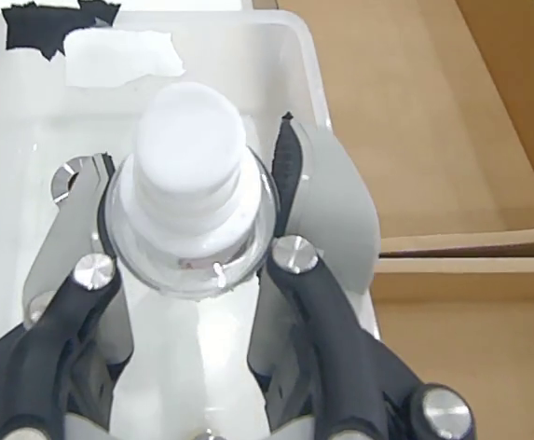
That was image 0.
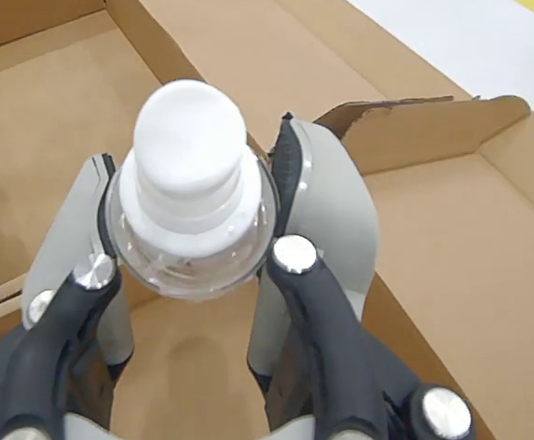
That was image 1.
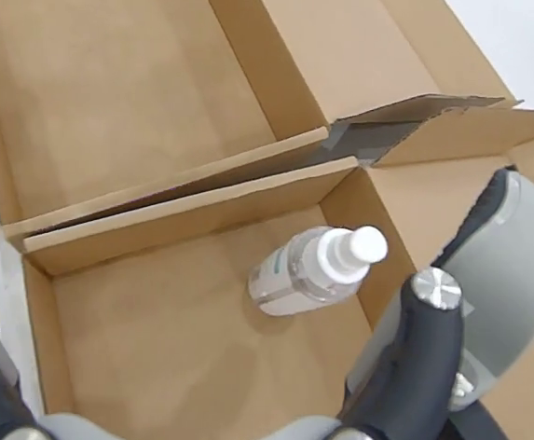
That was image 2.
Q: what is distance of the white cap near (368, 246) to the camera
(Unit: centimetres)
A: 19.7 cm
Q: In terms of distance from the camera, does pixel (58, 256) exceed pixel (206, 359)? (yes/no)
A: no
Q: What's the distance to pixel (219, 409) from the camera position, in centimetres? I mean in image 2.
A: 29.6 cm
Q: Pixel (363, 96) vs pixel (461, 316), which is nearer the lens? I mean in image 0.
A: pixel (461, 316)
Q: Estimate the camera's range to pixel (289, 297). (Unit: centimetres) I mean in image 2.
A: 26.0 cm
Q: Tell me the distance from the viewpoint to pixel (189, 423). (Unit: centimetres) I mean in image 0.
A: 26.8 cm
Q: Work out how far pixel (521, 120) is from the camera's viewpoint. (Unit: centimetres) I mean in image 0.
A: 37.6 cm
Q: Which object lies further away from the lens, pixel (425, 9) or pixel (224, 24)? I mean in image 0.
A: pixel (425, 9)
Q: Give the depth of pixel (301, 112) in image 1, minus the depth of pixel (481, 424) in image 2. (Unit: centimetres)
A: 26.4 cm
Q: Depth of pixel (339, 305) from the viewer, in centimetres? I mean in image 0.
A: 8.5 cm
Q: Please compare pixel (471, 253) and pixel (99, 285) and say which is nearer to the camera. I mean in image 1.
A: pixel (99, 285)
